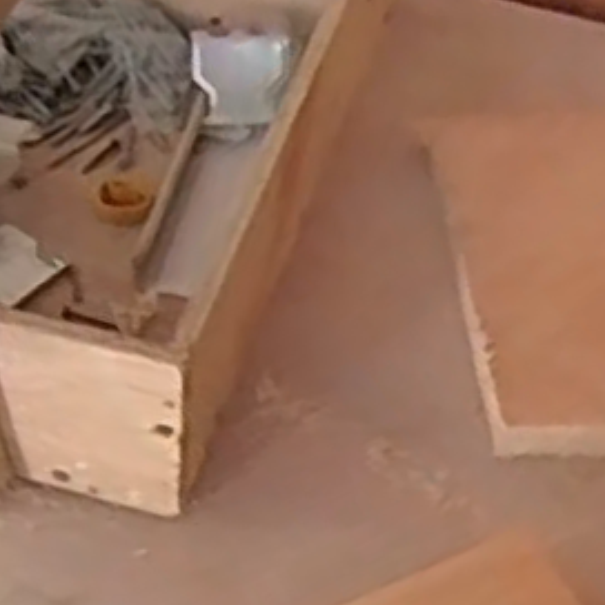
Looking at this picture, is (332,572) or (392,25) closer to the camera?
(332,572)

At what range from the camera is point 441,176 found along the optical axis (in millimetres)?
729

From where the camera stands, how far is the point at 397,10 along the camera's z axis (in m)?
0.881

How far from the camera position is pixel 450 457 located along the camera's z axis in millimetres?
611

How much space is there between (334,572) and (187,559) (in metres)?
0.060

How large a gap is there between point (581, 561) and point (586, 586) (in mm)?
10

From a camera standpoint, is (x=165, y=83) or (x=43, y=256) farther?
(x=165, y=83)

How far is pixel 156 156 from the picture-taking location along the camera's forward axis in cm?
74.0

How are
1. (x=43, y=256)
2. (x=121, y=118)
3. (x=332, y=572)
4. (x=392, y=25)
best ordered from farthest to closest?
(x=392, y=25)
(x=121, y=118)
(x=43, y=256)
(x=332, y=572)

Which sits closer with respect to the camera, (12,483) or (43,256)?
(12,483)

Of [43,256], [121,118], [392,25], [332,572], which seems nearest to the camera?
[332,572]

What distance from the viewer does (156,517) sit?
22.47 inches

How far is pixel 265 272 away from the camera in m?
0.681

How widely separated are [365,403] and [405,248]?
10.8 centimetres

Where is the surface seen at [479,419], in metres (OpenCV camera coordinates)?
(0.079, 0.052, 0.626)

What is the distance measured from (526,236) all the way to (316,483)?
18.3 cm

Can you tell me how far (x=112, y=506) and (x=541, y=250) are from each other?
256 mm

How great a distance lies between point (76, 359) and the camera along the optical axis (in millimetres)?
525

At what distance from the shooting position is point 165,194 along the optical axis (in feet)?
2.294

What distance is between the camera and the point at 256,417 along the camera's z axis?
618mm

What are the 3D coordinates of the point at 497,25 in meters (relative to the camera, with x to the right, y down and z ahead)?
(0.126, -0.180, 0.879)

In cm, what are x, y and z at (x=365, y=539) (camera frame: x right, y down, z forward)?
(2.6, 9.8, 57.7)

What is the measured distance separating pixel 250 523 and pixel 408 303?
0.154 m
